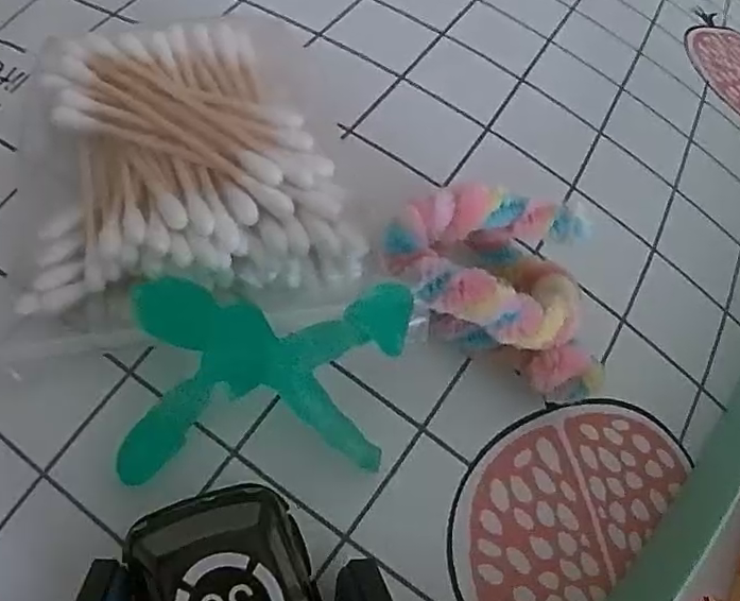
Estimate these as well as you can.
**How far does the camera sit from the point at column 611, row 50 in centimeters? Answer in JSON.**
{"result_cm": 24.2}

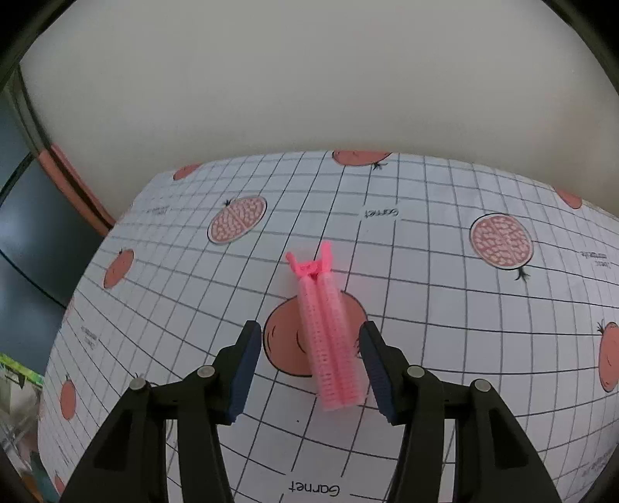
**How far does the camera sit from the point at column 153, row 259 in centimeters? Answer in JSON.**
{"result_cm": 23.4}

